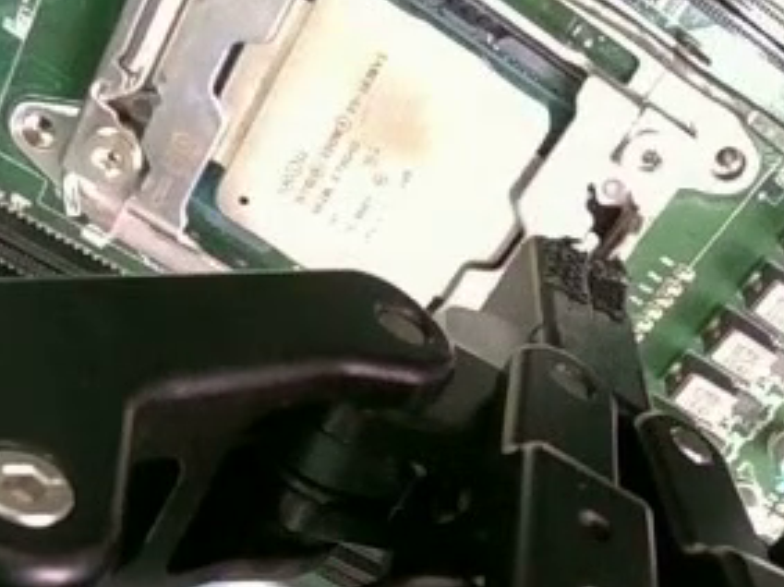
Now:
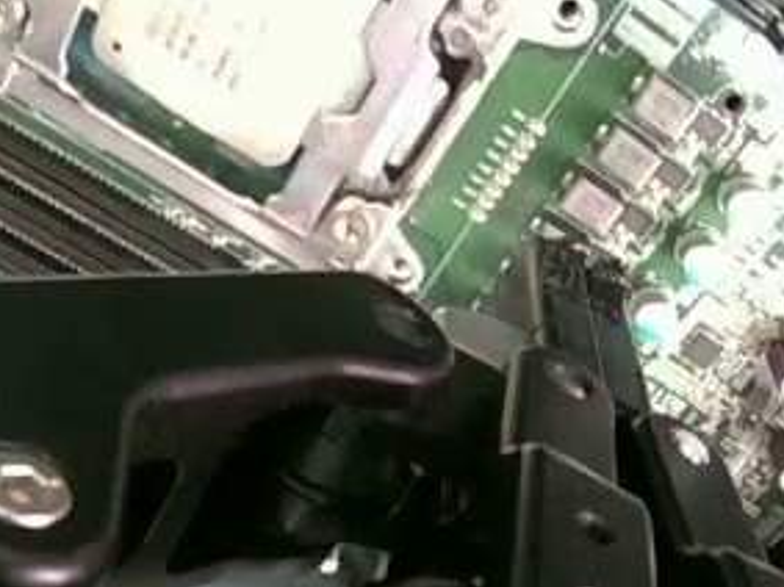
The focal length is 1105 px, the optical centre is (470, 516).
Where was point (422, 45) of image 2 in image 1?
[575, 197]
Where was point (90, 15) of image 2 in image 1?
[215, 168]
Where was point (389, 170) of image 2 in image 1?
hidden
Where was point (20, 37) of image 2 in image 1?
[138, 189]
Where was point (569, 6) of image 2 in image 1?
[729, 154]
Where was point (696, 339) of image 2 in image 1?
out of view
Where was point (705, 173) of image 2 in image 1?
out of view
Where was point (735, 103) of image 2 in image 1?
out of view
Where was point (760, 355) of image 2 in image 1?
out of view
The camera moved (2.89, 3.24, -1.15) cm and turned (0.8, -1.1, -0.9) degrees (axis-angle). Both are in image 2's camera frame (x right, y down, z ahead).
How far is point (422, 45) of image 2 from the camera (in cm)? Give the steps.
In image 1: (575, 197)
Lens distortion: small
Corrected for the turn = (575, 197) rotated by (-0.8, 1.1, 0.9) degrees = (601, 215)
Disparity in x = 601 − 422 = 179 px
Pixels from centre = 601 − 470 = 131 px
Depth = (focal length × move right − pixels from centre × move ahead) ÷ disparity = (1105 × 2.89 − 131 × (-1.15)) ÷ 179 = (3193.45 − (-150.65)) ÷ 179 = 3344.1 ÷ 179 = 18.7 cm
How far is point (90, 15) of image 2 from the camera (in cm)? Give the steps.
In image 1: (215, 168)
Lens distortion: small
Corrected for the turn = (215, 168) rotated by (-0.8, 1.1, 0.9) degrees = (244, 183)
Disparity in y = 183 − 15 = 168 px
Pixels from centre = 183 − 516 = -333 px
Depth = (focal length × move down − pixels from centre × move ahead) ÷ disparity = (1105 × 3.24 − (-333) × (-1.15)) ÷ 168 = (3580.2 − 382.95) ÷ 168 = 3197.25 ÷ 168 = 19.0 cm
